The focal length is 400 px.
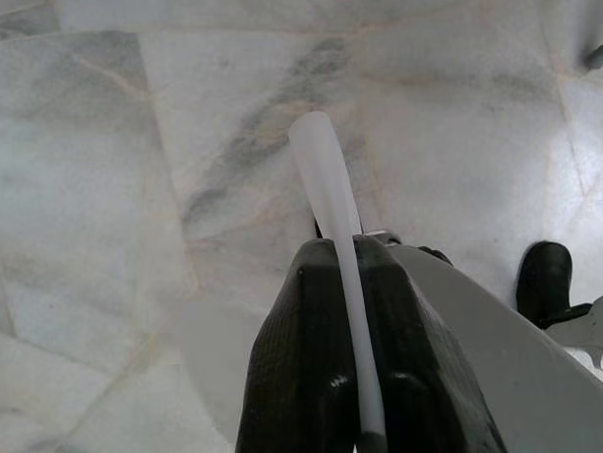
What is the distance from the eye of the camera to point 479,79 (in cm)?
60.8

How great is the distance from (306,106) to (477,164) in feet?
0.931

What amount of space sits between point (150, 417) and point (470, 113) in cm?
73.0

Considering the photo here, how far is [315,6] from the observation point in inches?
24.61

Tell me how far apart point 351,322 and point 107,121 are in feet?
2.356

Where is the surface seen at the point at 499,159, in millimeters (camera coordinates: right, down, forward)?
(307, -105, 608)

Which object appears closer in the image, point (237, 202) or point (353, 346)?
point (353, 346)

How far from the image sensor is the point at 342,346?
0.061 metres

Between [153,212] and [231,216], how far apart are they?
0.439 ft

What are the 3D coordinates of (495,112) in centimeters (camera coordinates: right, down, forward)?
(30.1, -17.7, 60.7)

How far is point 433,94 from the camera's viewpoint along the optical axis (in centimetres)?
61.4

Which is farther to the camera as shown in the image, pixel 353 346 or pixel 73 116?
pixel 73 116

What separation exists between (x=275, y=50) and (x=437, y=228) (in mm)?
383

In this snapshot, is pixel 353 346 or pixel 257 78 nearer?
pixel 353 346

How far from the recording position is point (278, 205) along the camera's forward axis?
64.0cm

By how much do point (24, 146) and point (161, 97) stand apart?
0.260 meters

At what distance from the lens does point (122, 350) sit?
686 mm

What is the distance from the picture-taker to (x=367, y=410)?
59 millimetres

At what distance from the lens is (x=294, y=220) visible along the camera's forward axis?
0.637m

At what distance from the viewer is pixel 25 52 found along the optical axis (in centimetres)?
68.0

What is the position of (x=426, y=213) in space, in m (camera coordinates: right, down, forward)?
(0.195, -0.021, 0.617)
